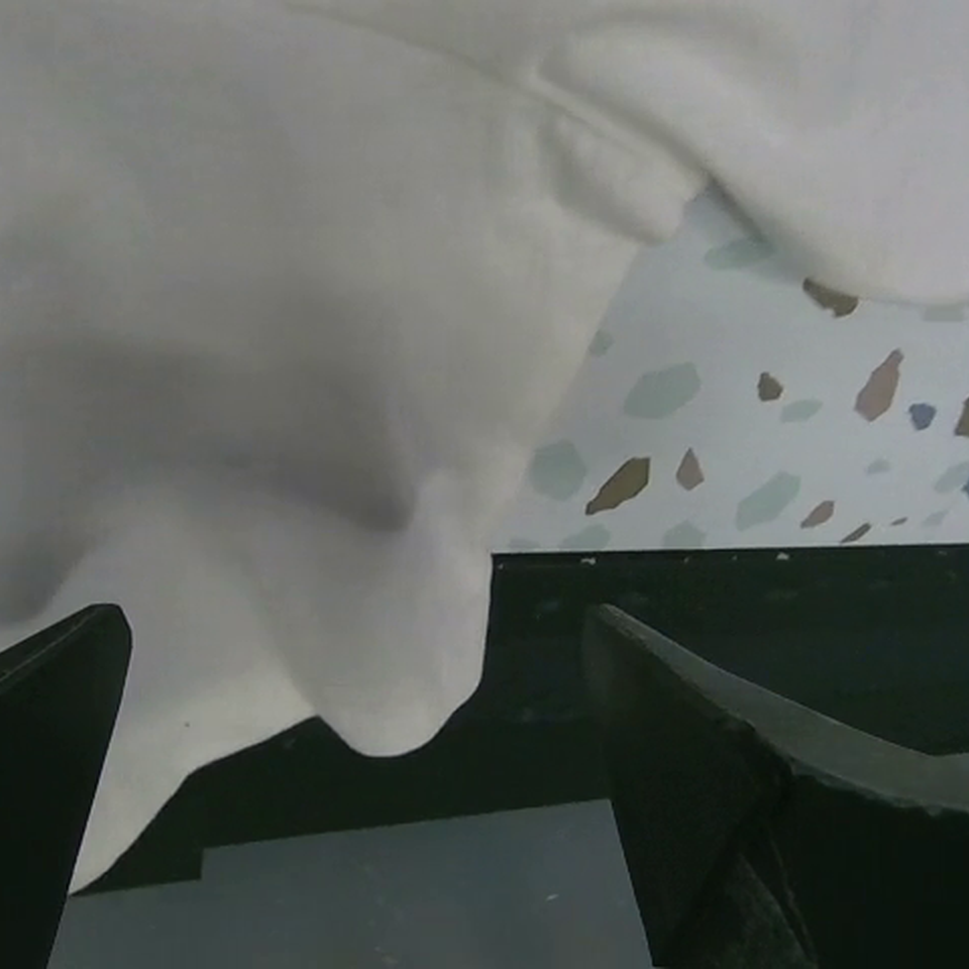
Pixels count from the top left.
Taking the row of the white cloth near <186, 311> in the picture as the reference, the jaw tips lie below it.
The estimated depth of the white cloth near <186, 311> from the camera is 6 in.
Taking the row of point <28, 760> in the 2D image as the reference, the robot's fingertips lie above it.
